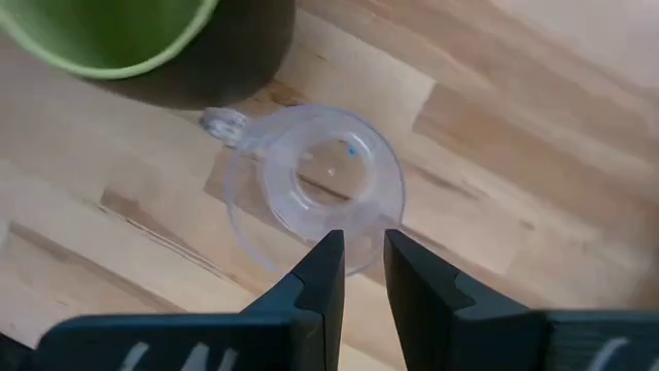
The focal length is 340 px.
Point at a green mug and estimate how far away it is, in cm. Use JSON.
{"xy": [179, 53], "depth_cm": 10.7}
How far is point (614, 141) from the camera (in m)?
0.198
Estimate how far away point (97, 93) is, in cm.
21.6
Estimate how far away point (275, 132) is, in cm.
21.1
